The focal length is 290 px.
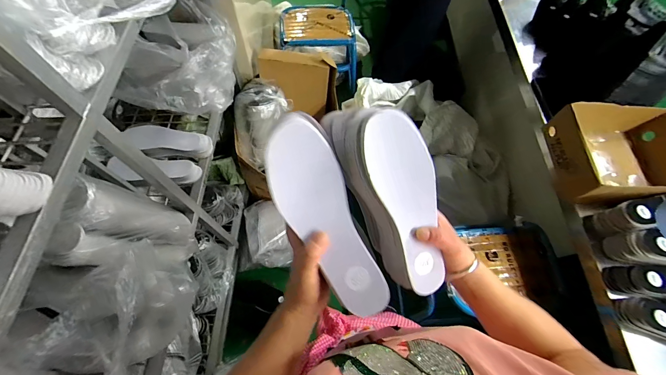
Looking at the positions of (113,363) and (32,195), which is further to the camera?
(113,363)

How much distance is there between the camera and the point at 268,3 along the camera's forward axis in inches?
62.97

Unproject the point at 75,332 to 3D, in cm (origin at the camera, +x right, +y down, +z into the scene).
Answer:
(-40.5, 22.8, 46.3)

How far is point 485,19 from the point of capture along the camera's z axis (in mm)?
1303

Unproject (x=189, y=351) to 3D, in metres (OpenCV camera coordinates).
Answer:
(-0.440, 0.504, 0.904)

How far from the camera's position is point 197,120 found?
114.6 cm

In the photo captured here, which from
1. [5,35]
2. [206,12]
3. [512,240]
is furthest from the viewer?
[512,240]

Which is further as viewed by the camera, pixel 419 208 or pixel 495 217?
pixel 495 217

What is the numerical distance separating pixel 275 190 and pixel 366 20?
2221 mm

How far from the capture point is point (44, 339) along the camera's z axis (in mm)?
446

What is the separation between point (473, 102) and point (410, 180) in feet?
4.997

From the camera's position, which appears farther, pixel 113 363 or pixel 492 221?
pixel 492 221

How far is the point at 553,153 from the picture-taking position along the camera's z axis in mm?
759

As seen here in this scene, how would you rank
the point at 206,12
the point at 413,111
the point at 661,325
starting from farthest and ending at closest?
the point at 413,111, the point at 206,12, the point at 661,325

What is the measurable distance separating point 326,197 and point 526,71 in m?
0.941

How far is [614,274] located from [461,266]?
19.18 inches

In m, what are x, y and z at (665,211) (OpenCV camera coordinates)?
(0.693, 0.051, 0.613)

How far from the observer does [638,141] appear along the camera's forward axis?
81.1 cm

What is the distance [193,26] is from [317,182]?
2.203ft

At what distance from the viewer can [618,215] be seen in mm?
618

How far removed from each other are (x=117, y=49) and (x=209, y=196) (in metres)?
0.645

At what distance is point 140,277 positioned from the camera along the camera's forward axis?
0.476 m

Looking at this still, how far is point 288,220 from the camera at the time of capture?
0.318m
